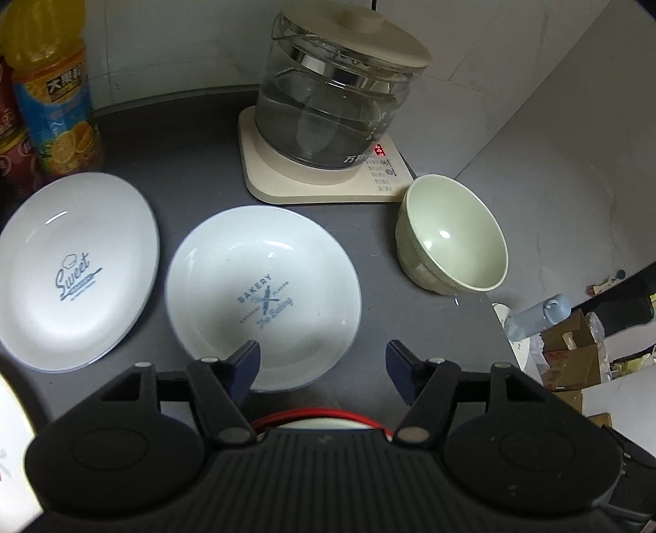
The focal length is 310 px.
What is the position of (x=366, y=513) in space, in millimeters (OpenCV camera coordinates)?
(6, 39, 39)

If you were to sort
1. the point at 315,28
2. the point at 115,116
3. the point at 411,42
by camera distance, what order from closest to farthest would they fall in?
the point at 315,28
the point at 411,42
the point at 115,116

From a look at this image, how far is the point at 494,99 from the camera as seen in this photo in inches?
24.02

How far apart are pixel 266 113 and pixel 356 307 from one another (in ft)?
0.725

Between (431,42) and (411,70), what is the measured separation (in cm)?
31.4

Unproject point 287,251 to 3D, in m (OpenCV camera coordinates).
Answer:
(-0.043, -0.023, 0.302)

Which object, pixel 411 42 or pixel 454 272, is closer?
pixel 411 42

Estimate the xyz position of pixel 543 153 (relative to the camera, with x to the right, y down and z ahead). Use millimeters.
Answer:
(607, -348, 670)

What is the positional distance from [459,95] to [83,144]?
716mm

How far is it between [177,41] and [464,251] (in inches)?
17.76

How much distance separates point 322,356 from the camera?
10.35 inches

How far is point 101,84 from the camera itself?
0.235 m

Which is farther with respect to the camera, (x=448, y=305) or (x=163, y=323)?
(x=448, y=305)

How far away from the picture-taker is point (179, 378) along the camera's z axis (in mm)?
86

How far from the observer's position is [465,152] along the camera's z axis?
0.821 meters

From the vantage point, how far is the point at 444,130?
0.682 metres

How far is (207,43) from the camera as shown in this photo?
10.45 inches

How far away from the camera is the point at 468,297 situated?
0.372 meters

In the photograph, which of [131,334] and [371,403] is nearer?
[131,334]

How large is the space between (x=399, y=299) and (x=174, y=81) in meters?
0.390

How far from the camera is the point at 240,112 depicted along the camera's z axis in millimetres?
368

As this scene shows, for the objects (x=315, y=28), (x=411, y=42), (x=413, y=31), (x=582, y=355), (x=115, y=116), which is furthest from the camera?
(x=582, y=355)

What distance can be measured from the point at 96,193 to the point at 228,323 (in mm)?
198
